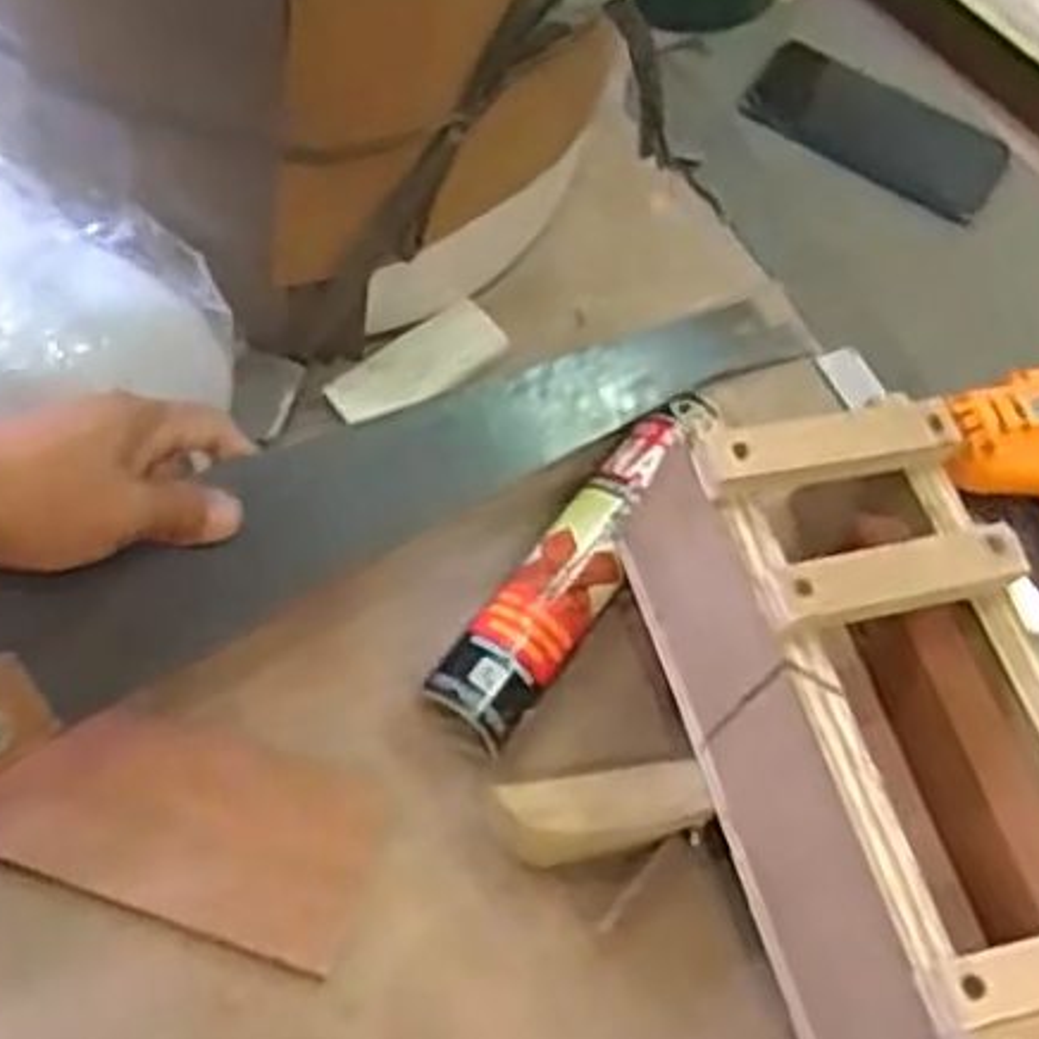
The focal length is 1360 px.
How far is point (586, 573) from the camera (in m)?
0.632
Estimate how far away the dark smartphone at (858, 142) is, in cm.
83.6
